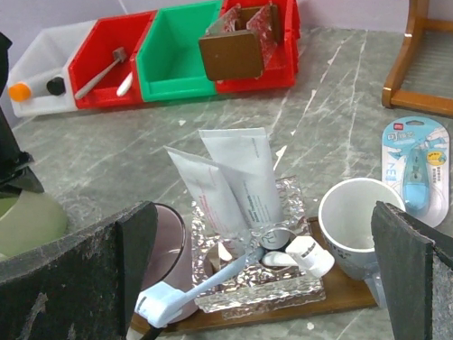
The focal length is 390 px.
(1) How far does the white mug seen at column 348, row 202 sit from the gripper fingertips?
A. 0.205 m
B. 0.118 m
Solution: A.
